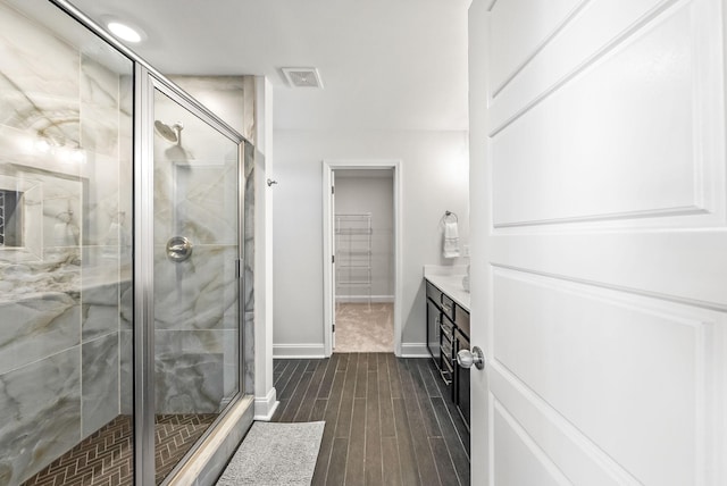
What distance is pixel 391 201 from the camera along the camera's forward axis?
6383 millimetres

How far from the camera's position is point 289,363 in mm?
3369

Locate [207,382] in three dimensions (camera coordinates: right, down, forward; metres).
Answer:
(-0.97, 0.86, 2.09)

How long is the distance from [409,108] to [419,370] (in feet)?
7.86

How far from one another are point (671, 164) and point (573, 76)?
0.27 meters

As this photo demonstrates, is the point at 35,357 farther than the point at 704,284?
Yes

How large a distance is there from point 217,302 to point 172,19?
162cm

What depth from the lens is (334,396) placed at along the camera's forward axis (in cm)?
266

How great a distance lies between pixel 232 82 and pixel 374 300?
479 cm

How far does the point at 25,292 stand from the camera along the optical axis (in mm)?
1535

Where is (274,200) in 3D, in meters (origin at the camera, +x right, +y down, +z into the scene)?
(-0.94, -0.45, 3.55)

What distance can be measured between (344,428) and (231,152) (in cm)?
198

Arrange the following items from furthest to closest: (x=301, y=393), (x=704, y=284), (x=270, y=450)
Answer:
(x=301, y=393) → (x=270, y=450) → (x=704, y=284)

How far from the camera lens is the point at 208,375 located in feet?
6.94

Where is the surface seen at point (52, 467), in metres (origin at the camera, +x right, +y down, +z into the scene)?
(-1.47, 1.06, 1.59)

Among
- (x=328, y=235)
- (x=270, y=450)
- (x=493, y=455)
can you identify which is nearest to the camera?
(x=493, y=455)

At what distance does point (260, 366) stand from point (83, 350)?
1.02m

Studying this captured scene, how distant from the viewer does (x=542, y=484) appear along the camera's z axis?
27.1 inches

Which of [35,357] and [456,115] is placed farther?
[456,115]

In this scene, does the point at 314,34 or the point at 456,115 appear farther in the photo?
the point at 456,115

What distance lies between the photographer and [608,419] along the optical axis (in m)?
0.51

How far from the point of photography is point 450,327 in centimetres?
252

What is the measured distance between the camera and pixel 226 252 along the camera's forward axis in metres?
2.25
